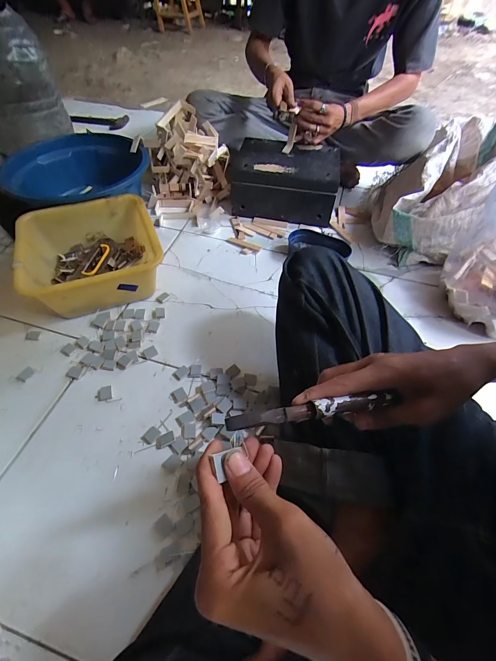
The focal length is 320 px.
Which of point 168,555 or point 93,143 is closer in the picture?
point 168,555

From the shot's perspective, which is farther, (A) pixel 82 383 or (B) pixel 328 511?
(A) pixel 82 383

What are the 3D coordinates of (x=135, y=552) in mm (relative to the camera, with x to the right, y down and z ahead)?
(-153, 302, 433)

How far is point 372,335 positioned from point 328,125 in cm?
64.1

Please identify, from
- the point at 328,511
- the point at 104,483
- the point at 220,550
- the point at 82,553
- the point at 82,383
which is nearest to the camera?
the point at 220,550

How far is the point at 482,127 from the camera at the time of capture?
834 millimetres

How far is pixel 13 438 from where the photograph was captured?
0.521m

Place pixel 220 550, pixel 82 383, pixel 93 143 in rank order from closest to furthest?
pixel 220 550, pixel 82 383, pixel 93 143

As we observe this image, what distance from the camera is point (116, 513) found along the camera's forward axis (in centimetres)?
46.0

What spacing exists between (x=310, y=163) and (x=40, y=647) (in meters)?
1.014

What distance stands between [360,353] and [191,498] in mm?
325

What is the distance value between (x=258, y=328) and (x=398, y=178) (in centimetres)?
59.9

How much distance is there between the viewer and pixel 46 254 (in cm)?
73.7

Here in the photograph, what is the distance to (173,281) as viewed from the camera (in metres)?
0.740

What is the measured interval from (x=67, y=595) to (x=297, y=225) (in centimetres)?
88.0

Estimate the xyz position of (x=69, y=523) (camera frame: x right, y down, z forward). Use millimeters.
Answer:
(-253, 274, 450)

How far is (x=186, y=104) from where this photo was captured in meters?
0.835

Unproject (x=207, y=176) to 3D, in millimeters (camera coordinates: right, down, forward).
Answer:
(-116, -442, 911)

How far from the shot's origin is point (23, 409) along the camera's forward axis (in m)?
0.549

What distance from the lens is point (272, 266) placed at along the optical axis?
2.606 ft

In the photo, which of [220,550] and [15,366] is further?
[15,366]

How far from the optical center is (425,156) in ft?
2.598

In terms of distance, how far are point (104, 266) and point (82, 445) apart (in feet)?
1.220
